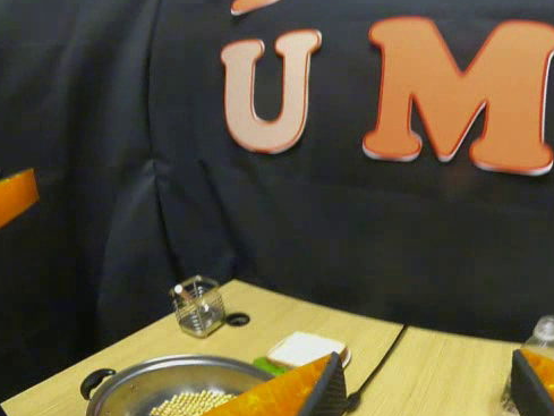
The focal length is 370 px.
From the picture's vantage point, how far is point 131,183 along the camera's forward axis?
33.76 inches

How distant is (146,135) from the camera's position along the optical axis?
0.84 meters

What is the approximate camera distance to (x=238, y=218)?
0.78 metres

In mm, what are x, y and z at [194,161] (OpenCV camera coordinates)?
(-196, -115, 822)

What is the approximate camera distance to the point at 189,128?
2.626 feet

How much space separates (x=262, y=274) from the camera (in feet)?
2.61

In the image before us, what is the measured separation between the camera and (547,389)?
0.278ft

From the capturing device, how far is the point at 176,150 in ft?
2.65

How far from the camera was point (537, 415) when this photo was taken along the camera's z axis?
0.266 ft

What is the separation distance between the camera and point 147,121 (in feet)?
2.72
